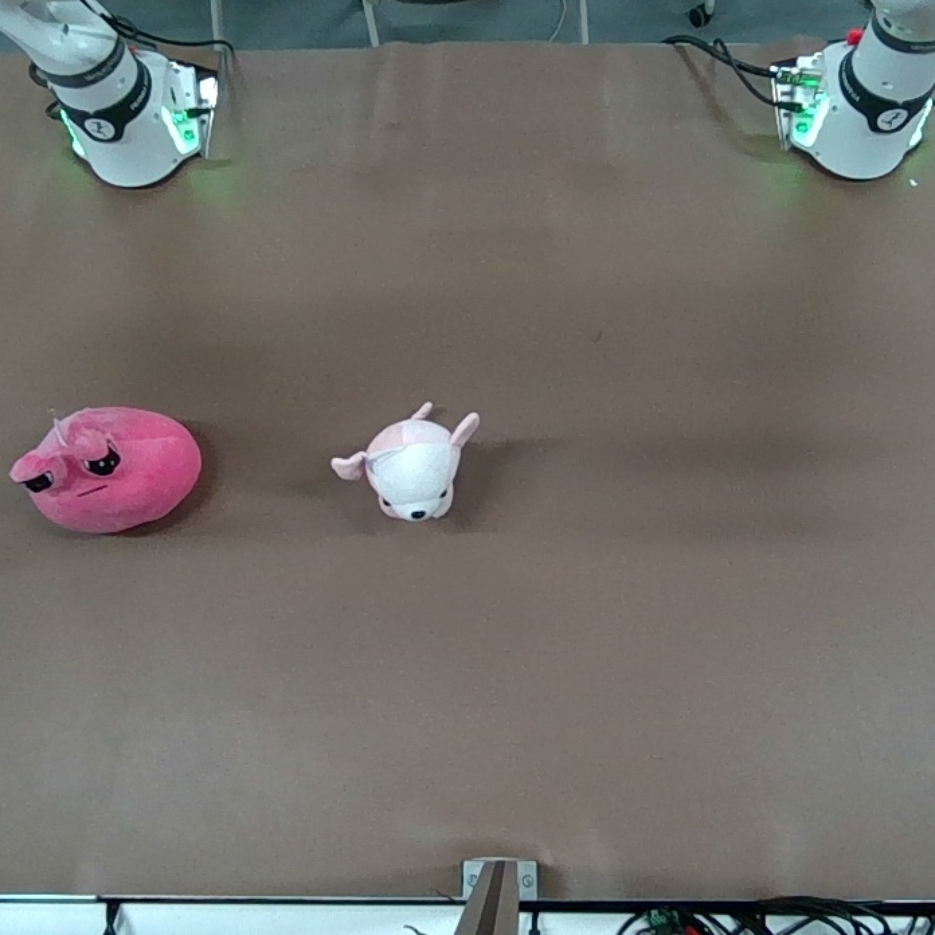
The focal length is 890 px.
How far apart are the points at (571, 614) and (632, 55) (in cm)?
86.9
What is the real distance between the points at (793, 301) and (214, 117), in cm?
89.3
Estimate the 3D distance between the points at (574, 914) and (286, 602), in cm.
47.8
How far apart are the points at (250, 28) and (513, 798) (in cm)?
224.8
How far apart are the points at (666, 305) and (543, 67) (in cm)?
43.7
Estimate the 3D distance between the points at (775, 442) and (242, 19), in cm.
206.5
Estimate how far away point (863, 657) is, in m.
1.041
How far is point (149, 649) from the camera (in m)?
1.060
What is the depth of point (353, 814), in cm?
99.1
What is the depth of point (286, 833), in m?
0.987
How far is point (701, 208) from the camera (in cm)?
126.9
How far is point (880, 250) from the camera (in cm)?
123.4
